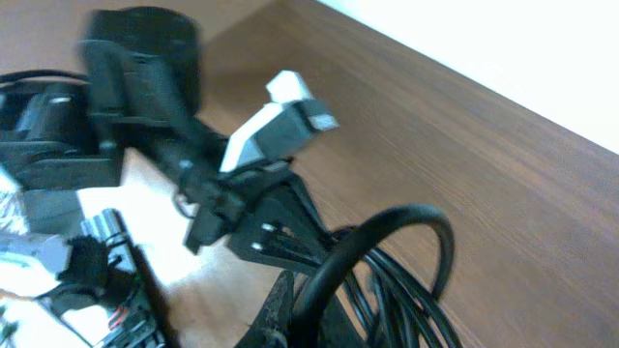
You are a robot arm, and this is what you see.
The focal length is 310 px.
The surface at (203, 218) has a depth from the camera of 20.7 centimeters.
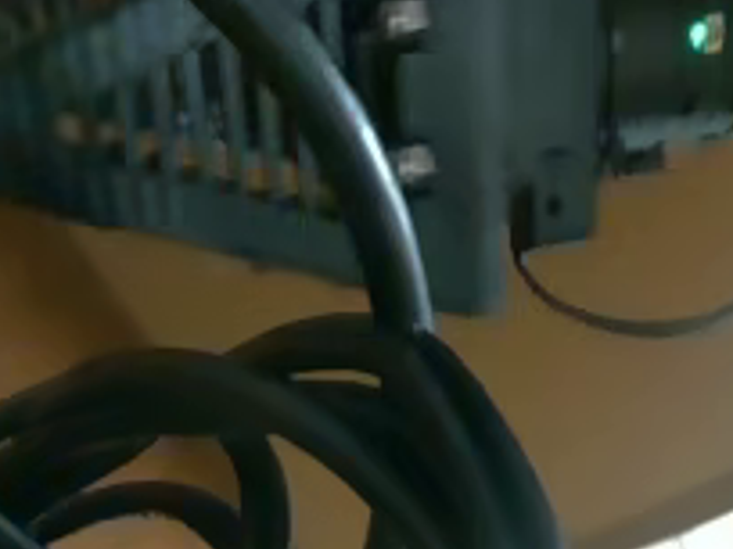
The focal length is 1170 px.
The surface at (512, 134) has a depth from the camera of 19.2 centimeters.
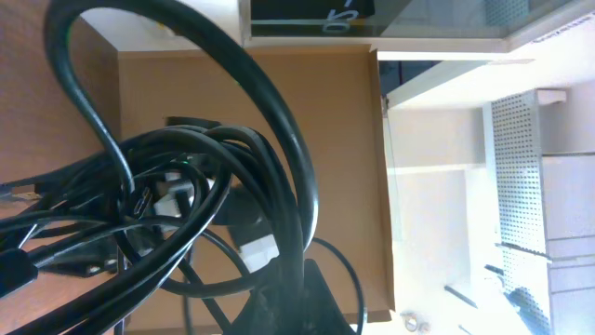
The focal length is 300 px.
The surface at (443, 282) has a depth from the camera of 240.1 centimeters.
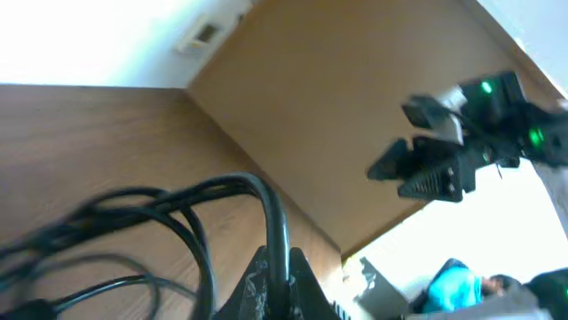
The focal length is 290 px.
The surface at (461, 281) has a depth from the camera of 225.9 centimeters.
